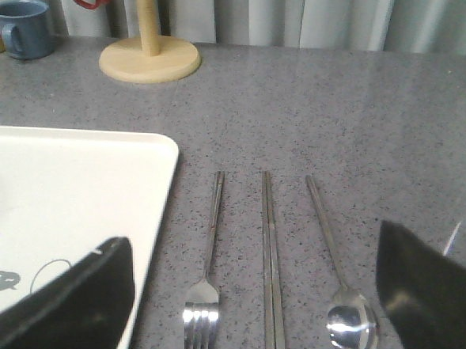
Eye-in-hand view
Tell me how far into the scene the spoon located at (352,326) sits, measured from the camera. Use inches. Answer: 11.1 inches
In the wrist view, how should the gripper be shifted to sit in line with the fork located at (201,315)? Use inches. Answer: left: 1.6 inches / down: 5.3 inches
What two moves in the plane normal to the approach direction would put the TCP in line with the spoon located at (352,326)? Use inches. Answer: right: 2.7 inches / down: 5.7 inches
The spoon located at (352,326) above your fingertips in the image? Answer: no
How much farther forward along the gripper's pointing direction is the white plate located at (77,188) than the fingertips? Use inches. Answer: 9.6 inches
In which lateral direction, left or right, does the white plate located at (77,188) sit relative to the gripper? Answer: left
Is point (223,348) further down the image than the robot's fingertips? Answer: yes
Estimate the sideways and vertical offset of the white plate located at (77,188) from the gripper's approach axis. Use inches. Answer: left: 6.7 inches / down: 3.6 inches
